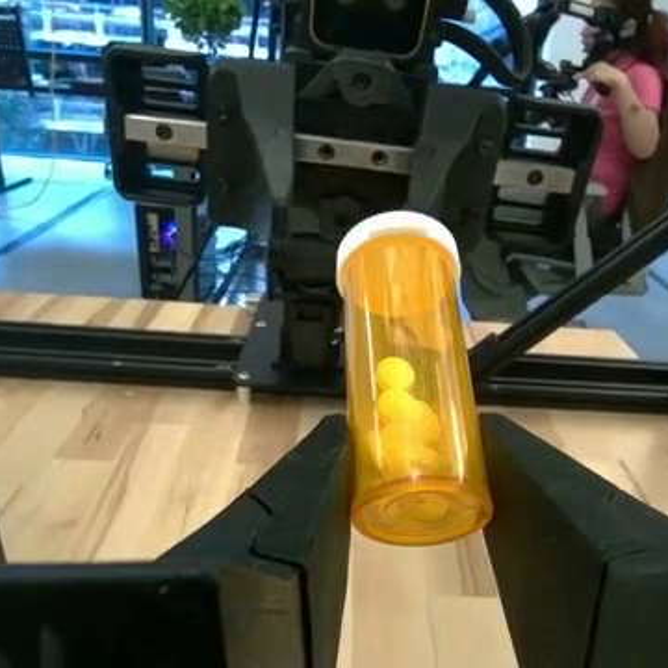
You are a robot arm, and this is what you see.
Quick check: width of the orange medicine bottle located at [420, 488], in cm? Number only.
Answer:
2.1
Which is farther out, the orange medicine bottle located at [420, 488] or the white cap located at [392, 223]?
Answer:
white cap
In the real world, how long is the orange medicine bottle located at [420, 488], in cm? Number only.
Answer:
6.3
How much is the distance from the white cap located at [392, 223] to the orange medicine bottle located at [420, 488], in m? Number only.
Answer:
0.055
